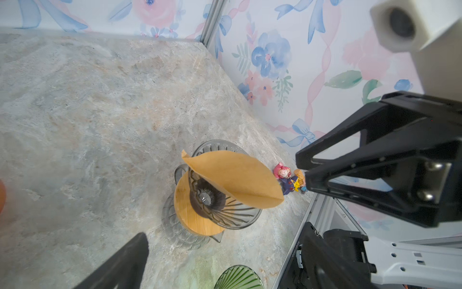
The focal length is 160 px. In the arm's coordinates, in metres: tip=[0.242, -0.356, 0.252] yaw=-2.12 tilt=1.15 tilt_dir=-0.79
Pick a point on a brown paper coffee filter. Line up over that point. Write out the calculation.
Brown paper coffee filter: pixel (255, 182)
Where the gripper would land: (157, 263)
Gap right in the image ~ 0.059 m
Gap up in the image ~ 0.063 m
Image right, in the arm's axes = (cos(yaw), sin(yaw)) = (cos(-2.12), sin(-2.12)) = (-0.522, -0.853)
Image up, in the arm's axes = (-sin(yaw), cos(yaw)) = (0.853, -0.522)
Move = gap right * image right + gap up * image up = 0.059 * (-0.522, -0.853) + 0.063 * (0.853, -0.522) = (0.023, -0.083) m
Target = tip + move = (0.242, -0.356) + (0.023, -0.083) = (0.265, -0.439) m
Distance to move = sqrt(0.023**2 + (-0.083)**2) = 0.086 m
Lined up before moving (within 0.02 m)? 0.086 >= 0.02, so no
